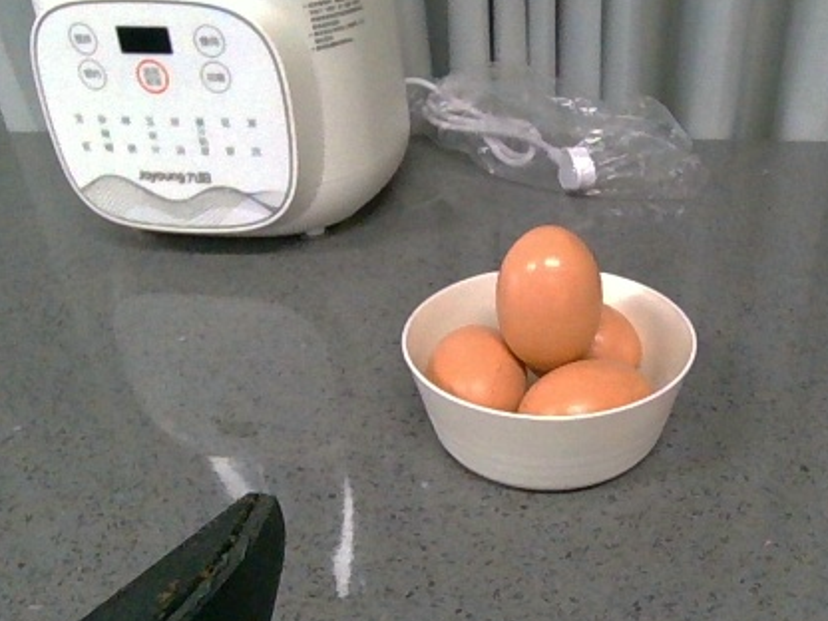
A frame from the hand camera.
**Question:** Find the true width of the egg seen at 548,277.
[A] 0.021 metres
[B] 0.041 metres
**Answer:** [B] 0.041 metres

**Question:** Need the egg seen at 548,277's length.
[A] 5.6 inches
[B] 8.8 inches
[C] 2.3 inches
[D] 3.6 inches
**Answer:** [C] 2.3 inches

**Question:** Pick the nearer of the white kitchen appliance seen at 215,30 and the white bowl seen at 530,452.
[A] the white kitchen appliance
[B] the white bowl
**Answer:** [B] the white bowl

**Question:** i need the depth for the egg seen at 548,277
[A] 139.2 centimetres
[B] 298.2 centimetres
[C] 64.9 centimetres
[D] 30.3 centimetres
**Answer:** [D] 30.3 centimetres

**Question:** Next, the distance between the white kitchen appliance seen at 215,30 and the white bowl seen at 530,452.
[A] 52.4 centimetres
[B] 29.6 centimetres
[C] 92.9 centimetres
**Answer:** [B] 29.6 centimetres

